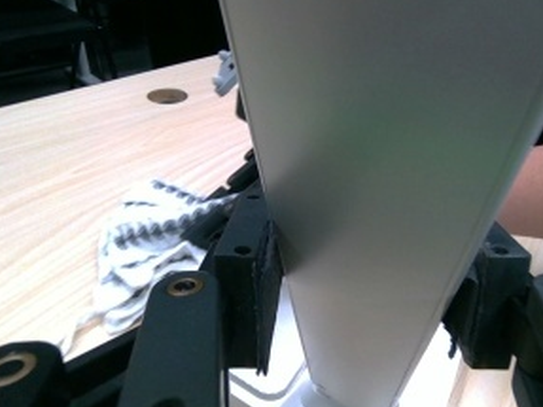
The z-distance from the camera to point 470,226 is 2.3 inches.
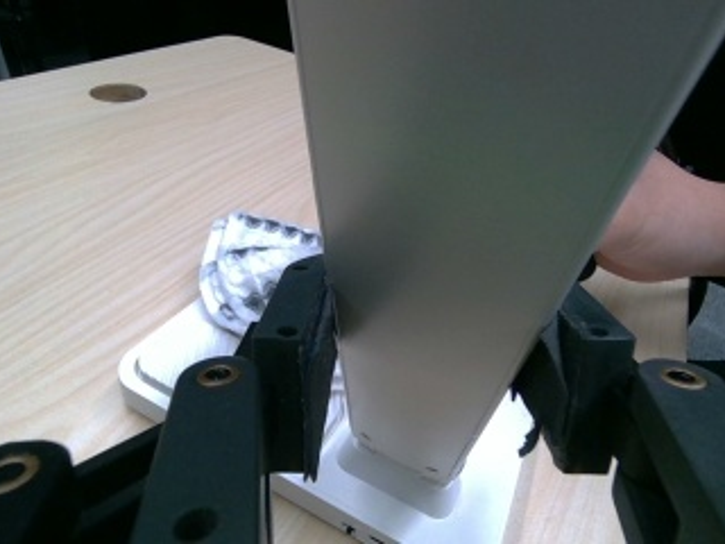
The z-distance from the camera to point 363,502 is 7.0 inches.
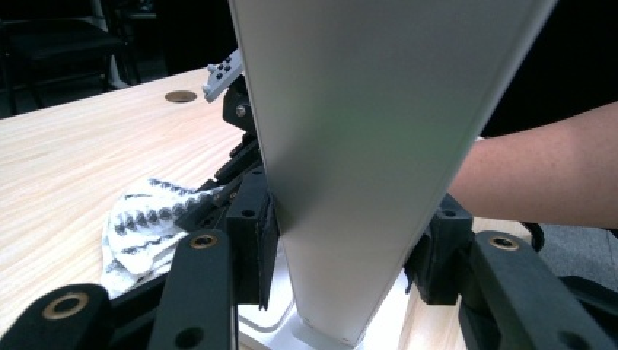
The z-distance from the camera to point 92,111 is 17.2 inches.
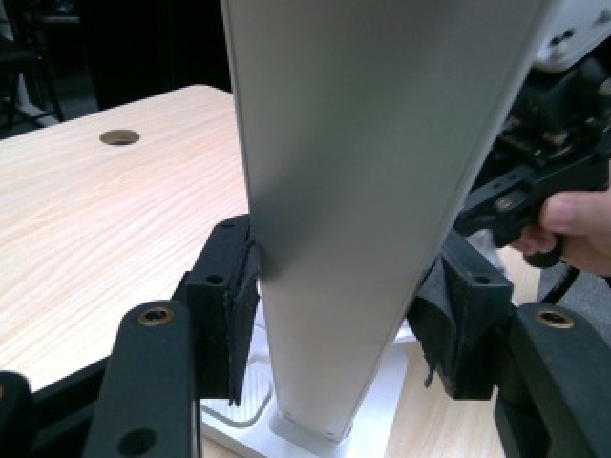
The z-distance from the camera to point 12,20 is 54.1 inches.
